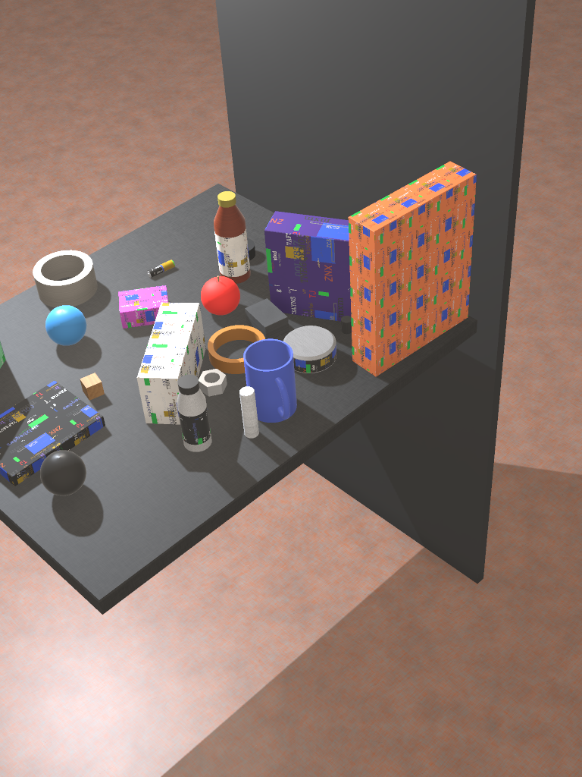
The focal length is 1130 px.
The camera is separated from the ball @ (66,325) by 1.83 metres.
The box @ (141,306) lies at a distance from the ball @ (66,325) of about 0.13 metres.
As for the box @ (141,306) and pixel (441,435), the farther away is pixel (441,435).
Between pixel (44,410) and pixel (184,259), the one lying at greater depth is pixel (184,259).
